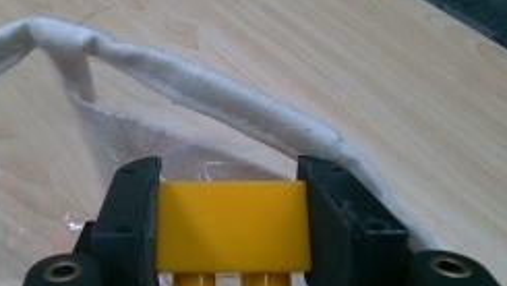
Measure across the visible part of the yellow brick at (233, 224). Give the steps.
True size ≈ 1.9 cm
Endpoints: (233, 181), (233, 272)
Size in pixels = 272 - 181 = 91 px
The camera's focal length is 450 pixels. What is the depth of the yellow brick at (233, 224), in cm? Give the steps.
Depth = focal length × true size / size in pixels = 450 × 1.9 / 91 = 9.4 cm
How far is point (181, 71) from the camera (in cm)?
10.4
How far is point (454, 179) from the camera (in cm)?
30.9
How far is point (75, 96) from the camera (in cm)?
13.3
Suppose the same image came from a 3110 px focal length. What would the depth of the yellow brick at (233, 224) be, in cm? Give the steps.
Depth = focal length × true size / size in pixels = 3110 × 1.9 / 91 = 64.9 cm
